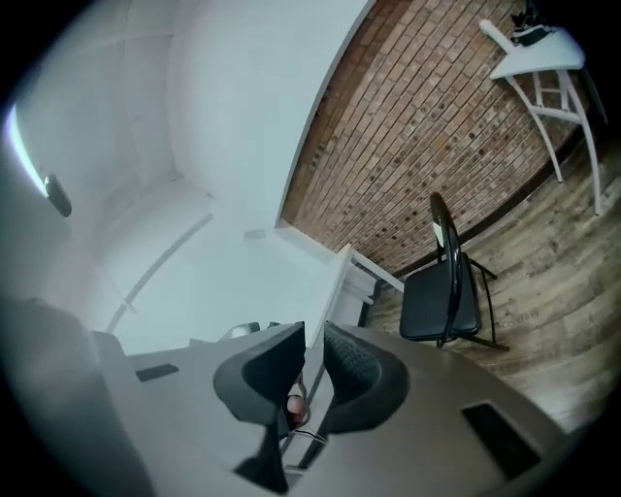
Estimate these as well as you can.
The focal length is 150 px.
Which sits in front relative to the camera, the point at column 272, row 182 or the point at column 407, row 282? Reply in plain English.
the point at column 407, row 282
Which sits in front relative to the camera, the point at column 331, row 205 or the point at column 355, row 307? Reply in plain English.
the point at column 331, row 205
Which sits in front relative to the camera, the point at column 362, row 183 or the point at column 317, row 272? Reply in plain English.
the point at column 362, row 183
